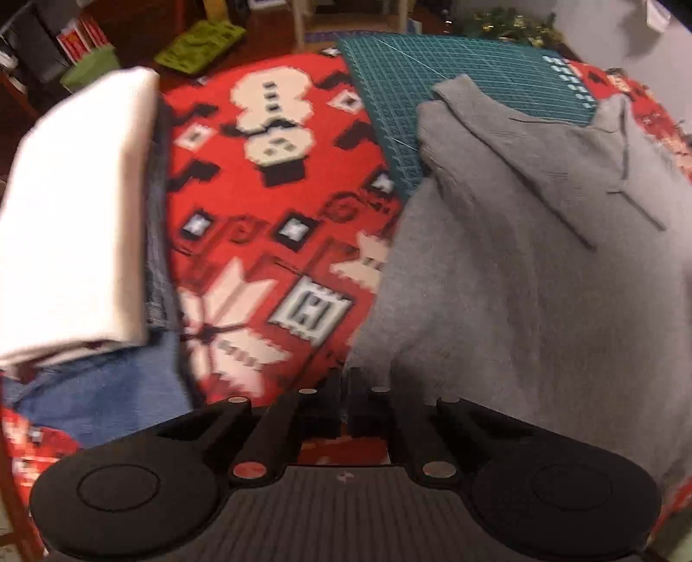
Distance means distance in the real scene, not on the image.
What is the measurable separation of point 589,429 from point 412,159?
0.735ft

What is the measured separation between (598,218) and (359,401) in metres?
0.238

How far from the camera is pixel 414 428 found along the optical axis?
0.259 feet

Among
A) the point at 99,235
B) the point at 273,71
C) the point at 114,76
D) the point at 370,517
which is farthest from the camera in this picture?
the point at 273,71

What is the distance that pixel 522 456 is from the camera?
0.197ft

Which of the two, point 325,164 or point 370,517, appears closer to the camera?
point 370,517

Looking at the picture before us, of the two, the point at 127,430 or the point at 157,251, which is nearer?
the point at 127,430

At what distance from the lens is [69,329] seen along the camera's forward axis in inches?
4.43

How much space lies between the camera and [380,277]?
0.605 feet

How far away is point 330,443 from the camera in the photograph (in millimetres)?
164

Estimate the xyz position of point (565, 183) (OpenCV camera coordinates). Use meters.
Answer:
(0.169, -0.092, 0.195)

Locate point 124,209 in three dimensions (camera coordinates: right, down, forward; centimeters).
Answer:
(-12.1, -5.1, 14.0)

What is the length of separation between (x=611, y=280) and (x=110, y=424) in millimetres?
353

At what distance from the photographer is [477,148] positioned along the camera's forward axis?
0.203m

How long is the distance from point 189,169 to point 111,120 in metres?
0.077

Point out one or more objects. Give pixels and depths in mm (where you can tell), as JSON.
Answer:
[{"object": "grey garment", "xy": [541, 277], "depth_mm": 182}, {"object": "teal cutting mat", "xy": [433, 74], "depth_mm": 235}, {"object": "red patterned blanket", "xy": [277, 208], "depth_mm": 199}, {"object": "folded white cloth", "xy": [74, 208]}]

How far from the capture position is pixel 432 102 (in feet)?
0.694

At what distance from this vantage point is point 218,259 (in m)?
0.191
